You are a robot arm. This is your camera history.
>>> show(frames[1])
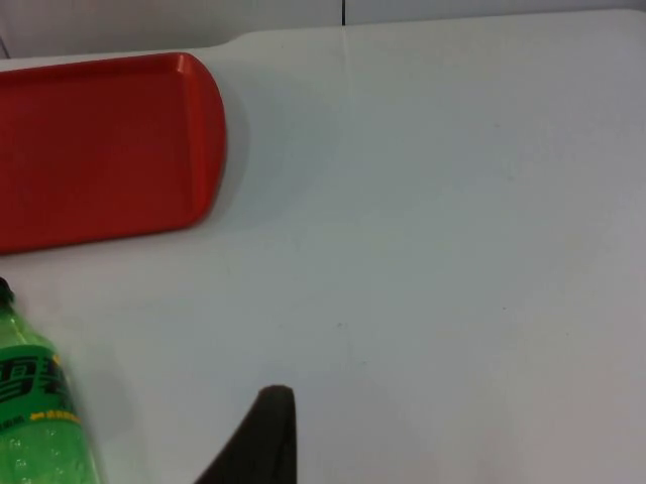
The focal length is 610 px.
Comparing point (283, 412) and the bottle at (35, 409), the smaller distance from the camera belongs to point (283, 412).
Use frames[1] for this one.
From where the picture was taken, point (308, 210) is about 541 millimetres away.
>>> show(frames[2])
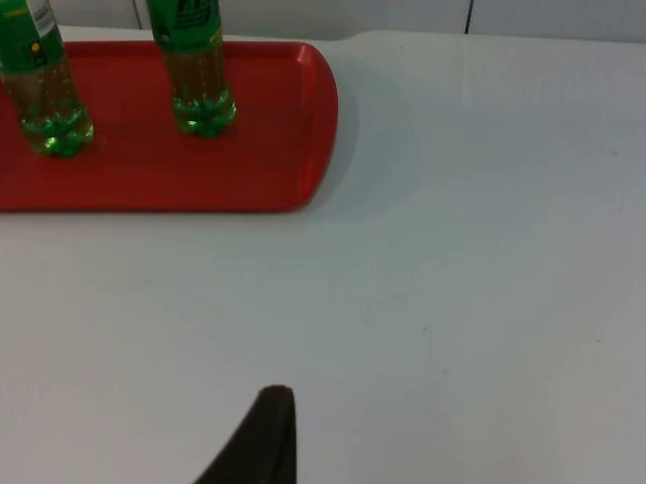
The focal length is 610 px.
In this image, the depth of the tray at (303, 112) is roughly 628 millimetres.
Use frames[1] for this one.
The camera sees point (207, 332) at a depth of 461 millimetres.
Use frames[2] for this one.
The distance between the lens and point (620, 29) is 711 millimetres.
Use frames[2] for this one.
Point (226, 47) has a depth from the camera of 691 millimetres.
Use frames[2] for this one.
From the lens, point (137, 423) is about 416 millimetres away.
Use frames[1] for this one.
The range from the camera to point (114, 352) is 453 millimetres.
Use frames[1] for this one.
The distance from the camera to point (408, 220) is 530 millimetres.
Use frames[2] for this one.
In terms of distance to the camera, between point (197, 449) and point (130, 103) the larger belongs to point (130, 103).
